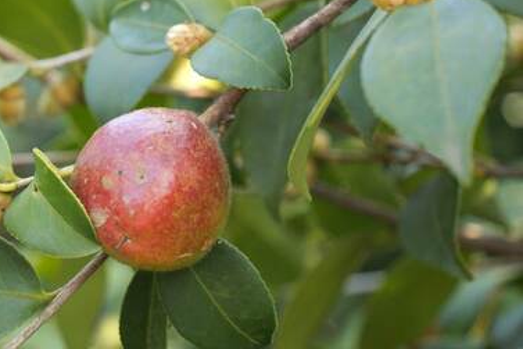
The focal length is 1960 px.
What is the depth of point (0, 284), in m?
0.453
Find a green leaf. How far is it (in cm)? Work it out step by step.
Location: (280, 117)
Endpoints: (253, 189), (314, 6)
Apparent size = sqrt((314 - 253)^2 + (189 - 6)^2) = 193 px
Real size: about 5.6 cm
Distance from the camera = focal length * real size / apparent size = 1960 * 5.6 / 193 = 56.9 cm
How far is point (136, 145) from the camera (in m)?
0.432
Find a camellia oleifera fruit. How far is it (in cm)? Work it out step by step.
Location: (154, 188)
Endpoints: (129, 113), (181, 267)
Apparent size = sqrt((181 - 129)^2 + (267 - 113)^2) = 163 px
Real size: about 3.6 cm
Distance from the camera = focal length * real size / apparent size = 1960 * 3.6 / 163 = 43.3 cm
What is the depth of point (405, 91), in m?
0.386
